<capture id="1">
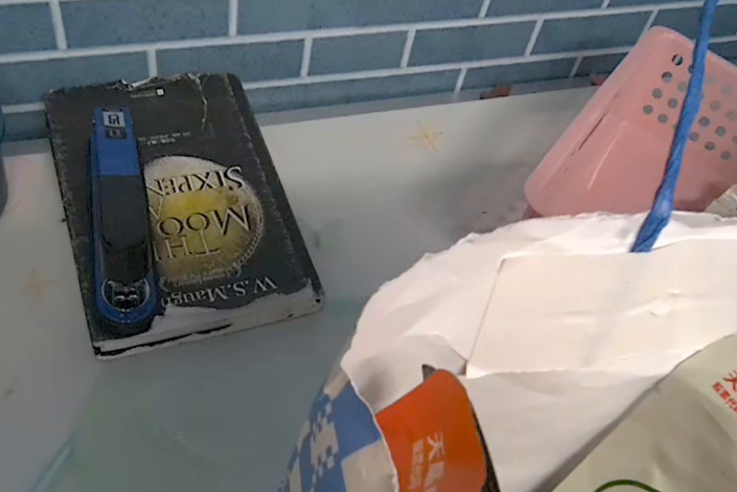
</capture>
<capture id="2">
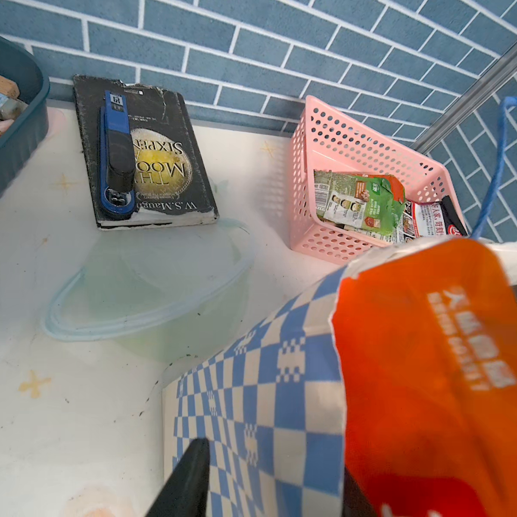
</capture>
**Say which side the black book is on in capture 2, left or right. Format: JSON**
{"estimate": "left"}

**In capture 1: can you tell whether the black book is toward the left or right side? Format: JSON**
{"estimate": "left"}

